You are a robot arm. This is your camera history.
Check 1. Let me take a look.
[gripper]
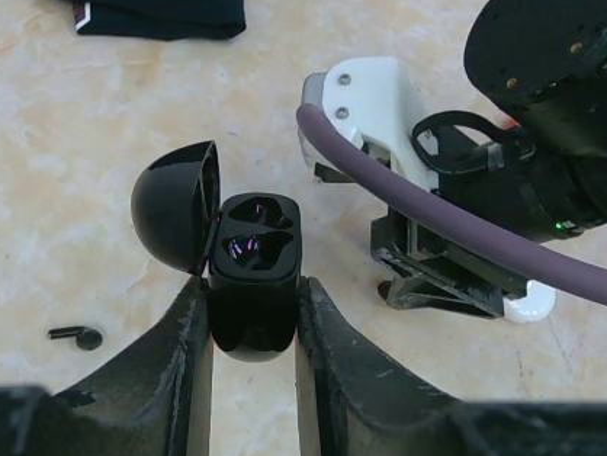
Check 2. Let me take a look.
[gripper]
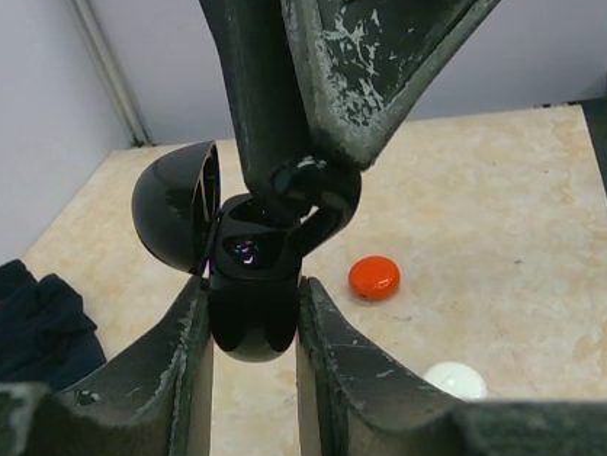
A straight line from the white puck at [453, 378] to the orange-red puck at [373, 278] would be 13.3 centimetres long.
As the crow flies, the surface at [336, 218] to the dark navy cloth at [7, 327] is 52.9 centimetres.
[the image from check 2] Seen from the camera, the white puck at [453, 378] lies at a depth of 43.8 centimetres.
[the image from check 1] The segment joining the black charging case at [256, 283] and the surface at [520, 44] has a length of 13.8 centimetres.
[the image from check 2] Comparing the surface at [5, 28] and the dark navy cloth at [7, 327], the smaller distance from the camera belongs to the dark navy cloth at [7, 327].
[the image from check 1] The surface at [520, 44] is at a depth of 20.0 centimetres.
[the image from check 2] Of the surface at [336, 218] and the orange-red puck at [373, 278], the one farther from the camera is the orange-red puck at [373, 278].
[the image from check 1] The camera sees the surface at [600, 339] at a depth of 43.2 centimetres.
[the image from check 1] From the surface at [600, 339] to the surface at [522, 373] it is 7.5 centimetres.
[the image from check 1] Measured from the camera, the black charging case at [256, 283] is 12.1 centimetres away.
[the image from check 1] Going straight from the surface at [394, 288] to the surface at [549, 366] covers 14.2 centimetres.
